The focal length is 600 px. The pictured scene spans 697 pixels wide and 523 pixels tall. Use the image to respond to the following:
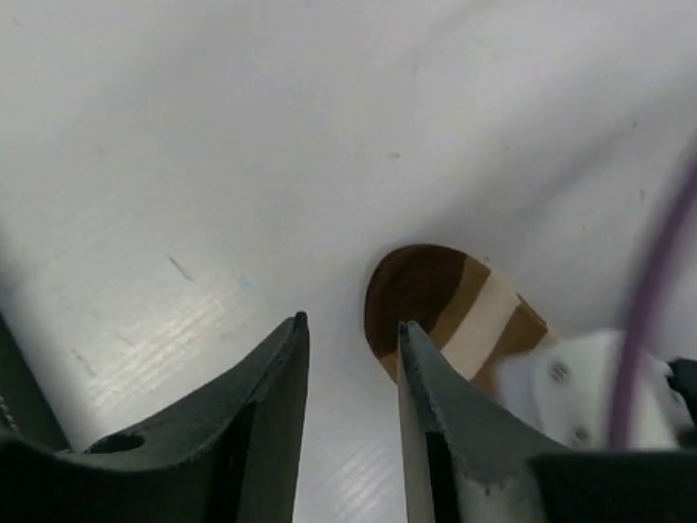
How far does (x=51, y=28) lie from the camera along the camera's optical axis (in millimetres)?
305

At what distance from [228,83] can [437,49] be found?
0.378ft

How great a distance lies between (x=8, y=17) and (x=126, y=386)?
0.192 metres

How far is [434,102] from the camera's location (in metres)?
0.328

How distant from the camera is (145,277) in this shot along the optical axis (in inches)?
11.91

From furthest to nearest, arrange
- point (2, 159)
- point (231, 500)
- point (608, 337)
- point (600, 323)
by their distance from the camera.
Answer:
point (600, 323)
point (2, 159)
point (608, 337)
point (231, 500)

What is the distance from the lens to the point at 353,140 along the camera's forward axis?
0.321 meters

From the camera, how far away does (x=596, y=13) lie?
345mm

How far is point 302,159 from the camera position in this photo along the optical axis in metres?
0.317

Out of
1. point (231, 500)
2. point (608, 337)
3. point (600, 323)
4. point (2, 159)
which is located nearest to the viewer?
point (231, 500)

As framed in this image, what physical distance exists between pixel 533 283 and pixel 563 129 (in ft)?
0.295

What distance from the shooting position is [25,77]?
30.2 cm

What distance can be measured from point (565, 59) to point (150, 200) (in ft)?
0.795

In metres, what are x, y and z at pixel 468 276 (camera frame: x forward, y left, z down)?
(0.324, -0.065, 0.008)

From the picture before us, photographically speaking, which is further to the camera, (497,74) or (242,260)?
(497,74)

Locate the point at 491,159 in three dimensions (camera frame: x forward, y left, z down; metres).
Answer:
(0.330, -0.079, -0.057)

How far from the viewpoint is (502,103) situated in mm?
333

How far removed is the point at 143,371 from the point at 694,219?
31.9 cm

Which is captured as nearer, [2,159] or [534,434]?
[534,434]

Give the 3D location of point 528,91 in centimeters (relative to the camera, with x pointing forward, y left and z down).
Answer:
(33.5, -10.2, -9.6)

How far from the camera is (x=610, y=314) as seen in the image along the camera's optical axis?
33.4 centimetres

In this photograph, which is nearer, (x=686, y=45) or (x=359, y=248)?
(x=359, y=248)

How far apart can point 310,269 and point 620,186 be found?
7.28 inches
